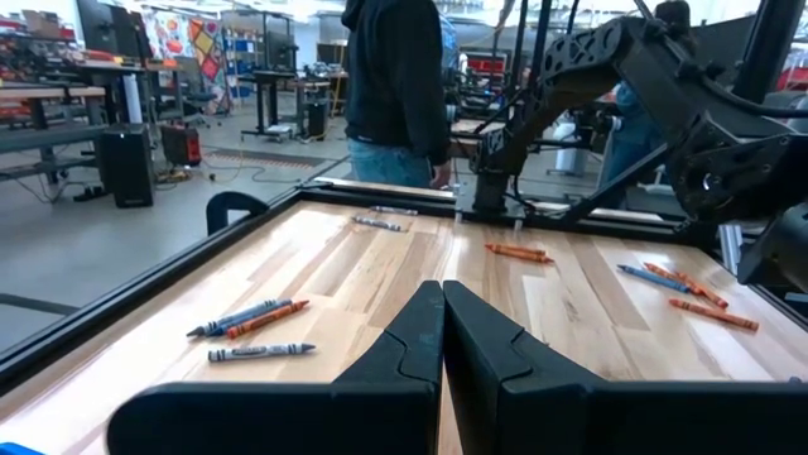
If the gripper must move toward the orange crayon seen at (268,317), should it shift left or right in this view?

Left.

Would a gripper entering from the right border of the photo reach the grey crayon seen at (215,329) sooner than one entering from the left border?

No.

